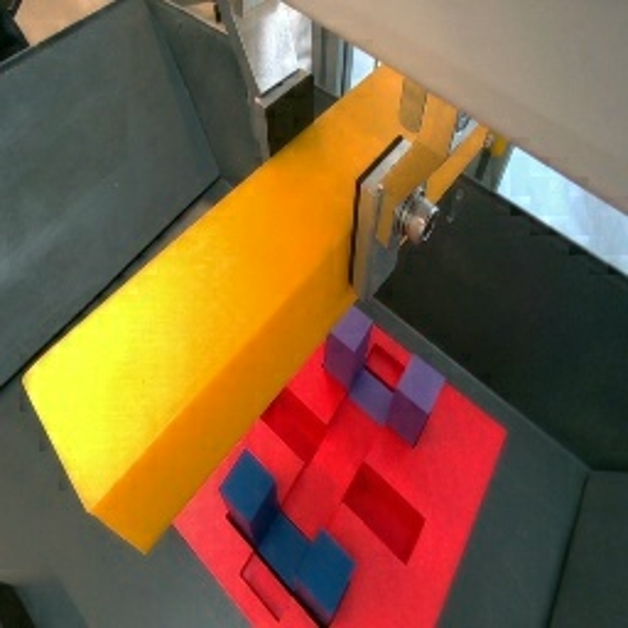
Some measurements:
Prompt: What is the depth value of the spot at (x=589, y=482) (centimeters)?
Response: 37.9 centimetres

Prompt: What's the z-distance of the spot at (x=585, y=432) from the camera (centimeters)?
Response: 37.9 centimetres

Prompt: Determine the distance from the spot at (x=472, y=602) to the spot at (x=35, y=577). Give it in centimeters.
Response: 39.5 centimetres

Prompt: I want to know how far the spot at (x=415, y=437) is from the spot at (x=467, y=405). Give it in centimeters.
Response: 6.6 centimetres

Prompt: At what distance from the camera does the spot at (x=467, y=405) appear (centimeters)?
Response: 36.2 centimetres

Prompt: What's the z-distance of the spot at (x=575, y=278) from the camera (centimeters)?
Response: 32.3 centimetres

